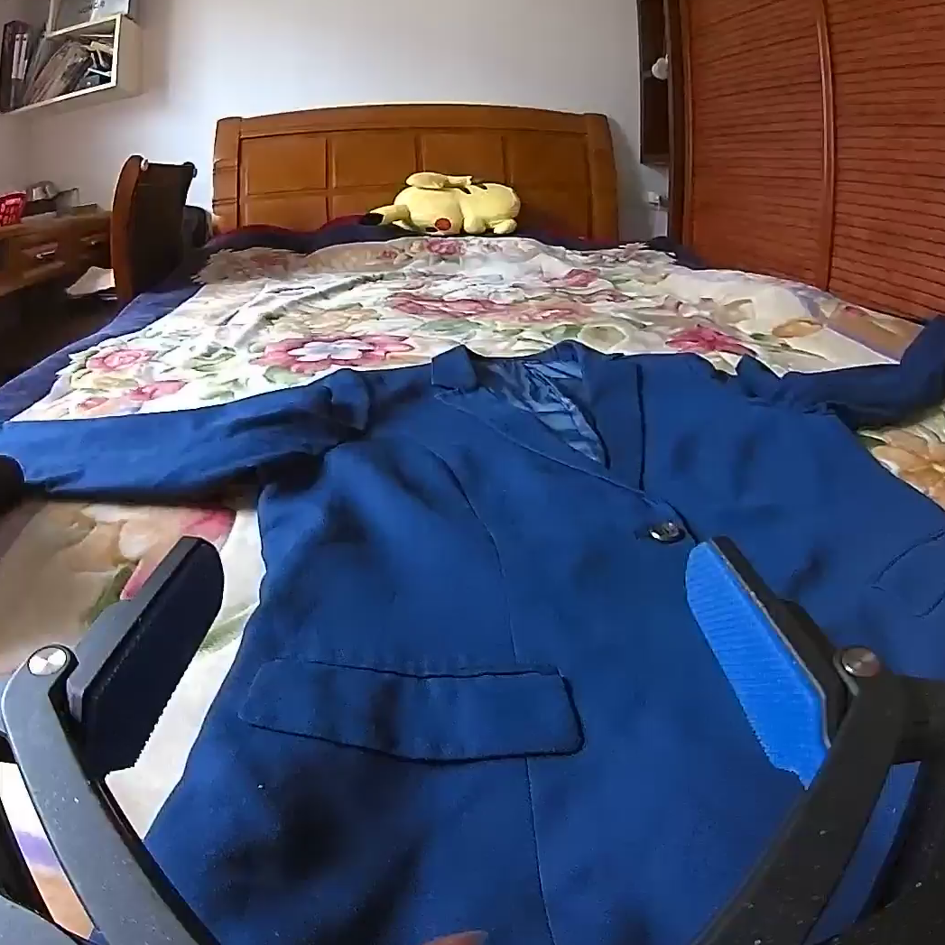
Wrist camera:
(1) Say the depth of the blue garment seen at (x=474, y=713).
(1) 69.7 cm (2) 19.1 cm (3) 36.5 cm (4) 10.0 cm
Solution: (2)
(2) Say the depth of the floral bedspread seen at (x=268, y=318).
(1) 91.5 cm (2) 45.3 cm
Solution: (1)
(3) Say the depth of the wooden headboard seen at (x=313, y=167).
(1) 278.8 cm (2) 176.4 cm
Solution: (2)
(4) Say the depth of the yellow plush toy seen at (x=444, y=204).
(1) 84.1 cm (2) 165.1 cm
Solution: (2)
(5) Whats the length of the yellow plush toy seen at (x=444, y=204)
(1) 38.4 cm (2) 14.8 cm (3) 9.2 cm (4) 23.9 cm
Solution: (1)
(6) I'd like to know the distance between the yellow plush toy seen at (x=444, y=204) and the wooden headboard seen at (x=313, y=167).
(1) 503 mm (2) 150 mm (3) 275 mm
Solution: (1)
